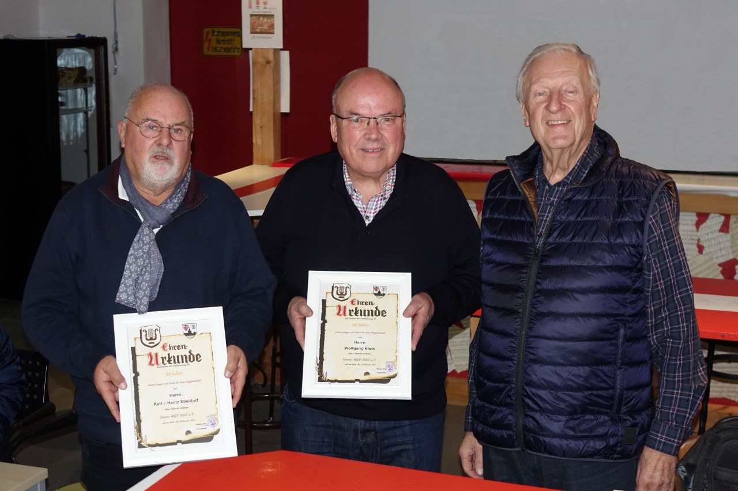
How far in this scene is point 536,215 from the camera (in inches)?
88.7

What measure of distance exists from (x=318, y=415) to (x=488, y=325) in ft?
1.95

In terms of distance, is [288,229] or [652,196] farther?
[288,229]

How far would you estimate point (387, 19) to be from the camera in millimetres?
6039

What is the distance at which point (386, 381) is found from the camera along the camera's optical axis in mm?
2318

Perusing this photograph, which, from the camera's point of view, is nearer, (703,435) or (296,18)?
(703,435)

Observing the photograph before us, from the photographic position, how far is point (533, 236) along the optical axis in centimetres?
224

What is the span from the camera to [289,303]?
2.46 metres

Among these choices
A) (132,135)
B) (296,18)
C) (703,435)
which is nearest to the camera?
(703,435)

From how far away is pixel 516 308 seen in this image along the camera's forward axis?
2232mm

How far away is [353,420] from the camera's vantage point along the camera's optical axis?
2.46m

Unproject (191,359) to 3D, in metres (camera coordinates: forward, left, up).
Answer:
(2.14, 0.46, -0.29)

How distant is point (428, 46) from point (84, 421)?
168 inches

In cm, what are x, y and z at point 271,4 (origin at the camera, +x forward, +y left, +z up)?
(611, 71, 177)

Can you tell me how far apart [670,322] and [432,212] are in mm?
765

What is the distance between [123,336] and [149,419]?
0.72 ft

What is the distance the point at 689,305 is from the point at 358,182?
100cm

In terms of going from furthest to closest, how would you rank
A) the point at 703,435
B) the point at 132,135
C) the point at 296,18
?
the point at 296,18 > the point at 132,135 > the point at 703,435

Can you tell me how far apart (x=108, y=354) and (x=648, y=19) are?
4391 mm

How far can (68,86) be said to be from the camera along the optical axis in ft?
24.2

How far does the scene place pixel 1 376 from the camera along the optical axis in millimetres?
2463

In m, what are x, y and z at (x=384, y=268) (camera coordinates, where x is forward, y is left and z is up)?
(2.45, -0.04, -0.07)

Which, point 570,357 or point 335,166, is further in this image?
point 335,166
